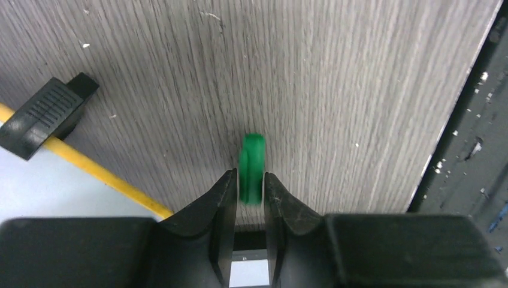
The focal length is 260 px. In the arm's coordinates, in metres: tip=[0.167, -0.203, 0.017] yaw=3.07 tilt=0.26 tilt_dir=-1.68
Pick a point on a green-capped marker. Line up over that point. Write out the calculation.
Green-capped marker: pixel (251, 169)
Where the gripper would land: (249, 176)
Gap right in the picture ≈ 0.001 m
Gap up in the picture ≈ 0.011 m
Picture right, in the arm's axes = (cos(yaw), sin(yaw)) = (cos(3.07), sin(3.07)) = (-0.997, 0.072)
Picture up, in the arm's axes = (-sin(yaw), cos(yaw)) = (-0.072, -0.997)
Move = gap right · picture right + gap up · picture up = 0.001 · (-0.997, 0.072) + 0.011 · (-0.072, -0.997) = (-0.002, -0.011) m
Target = tip + move = (0.167, -0.203) + (-0.002, -0.011) = (0.165, -0.214) m
Length of the move = √((-0.002)² + (-0.011)²) = 0.011 m
Lined up already (within 0.02 m)? 0.011 < 0.02, so yes
